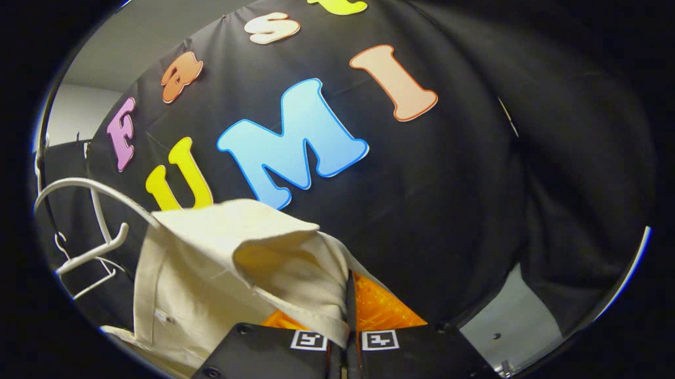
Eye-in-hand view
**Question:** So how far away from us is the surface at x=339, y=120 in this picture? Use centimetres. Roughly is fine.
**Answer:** 54cm

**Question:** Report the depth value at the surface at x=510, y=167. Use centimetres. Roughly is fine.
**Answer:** 58cm

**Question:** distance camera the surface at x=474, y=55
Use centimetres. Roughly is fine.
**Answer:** 45cm

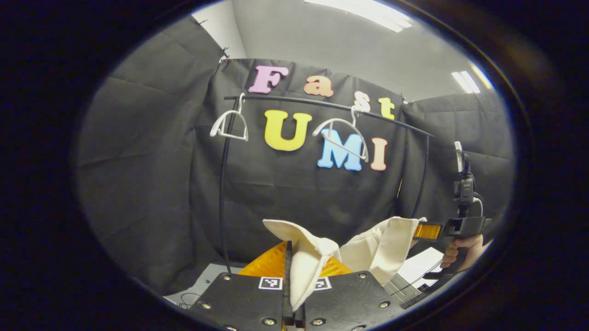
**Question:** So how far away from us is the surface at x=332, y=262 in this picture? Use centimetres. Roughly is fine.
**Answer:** 9cm

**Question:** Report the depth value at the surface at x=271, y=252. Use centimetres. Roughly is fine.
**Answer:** 11cm

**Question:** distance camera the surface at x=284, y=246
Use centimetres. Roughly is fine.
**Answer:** 12cm

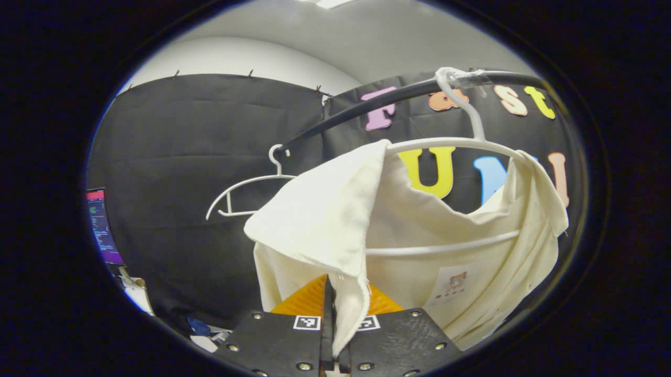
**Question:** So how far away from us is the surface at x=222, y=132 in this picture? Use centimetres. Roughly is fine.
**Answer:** 80cm

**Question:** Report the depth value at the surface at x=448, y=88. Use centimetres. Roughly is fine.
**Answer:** 9cm

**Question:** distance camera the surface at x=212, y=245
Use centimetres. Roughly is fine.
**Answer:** 76cm

